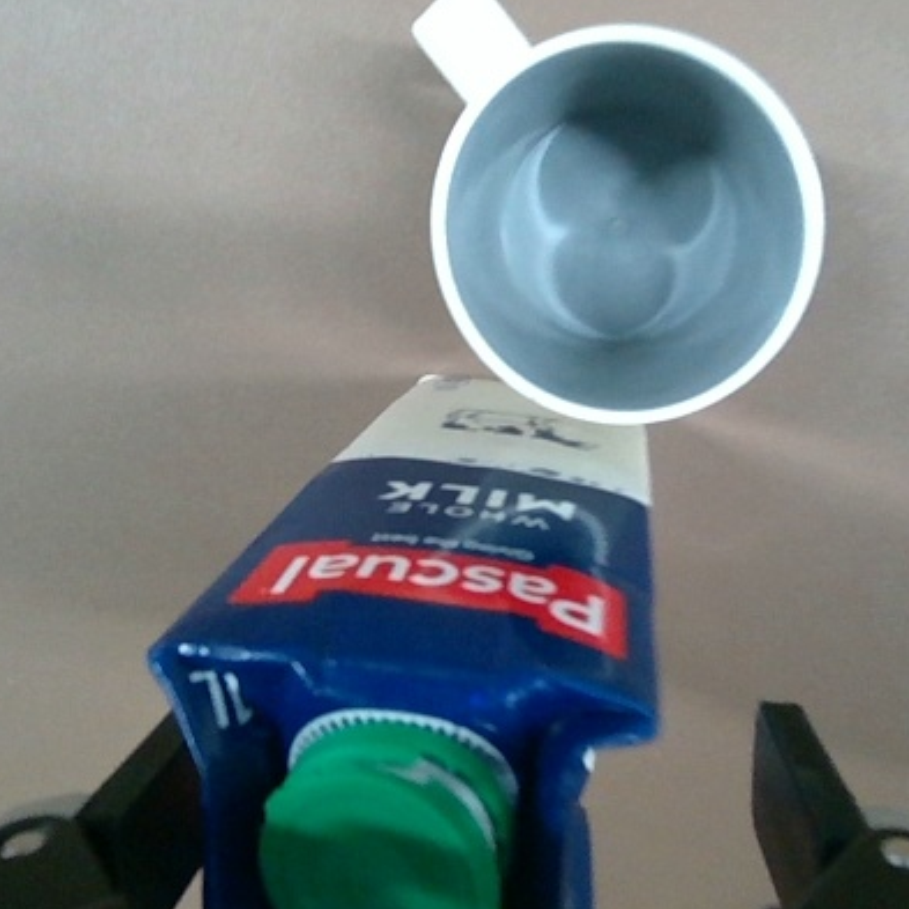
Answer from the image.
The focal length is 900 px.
Q: If this photo were rotated 180 degrees, would the green cap at <387, 831> end up to the left or right of the cup at <627, 216>? Format: JSON
A: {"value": "right"}
Q: Sweeping your eyes across the image from left to right, which do you reach first, the green cap at <387, 831> or the cup at <627, 216>? Format: JSON
A: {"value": "the green cap"}
Q: A horizontal line sweeps up the photo from the bottom edge. Which of the green cap at <387, 831> or the cup at <627, 216> does it touch first? Format: JSON
A: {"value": "the green cap"}
Q: Which of the green cap at <387, 831> or the cup at <627, 216> could a straight wire from the camera reach only using the longer length? Format: JSON
A: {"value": "the cup"}
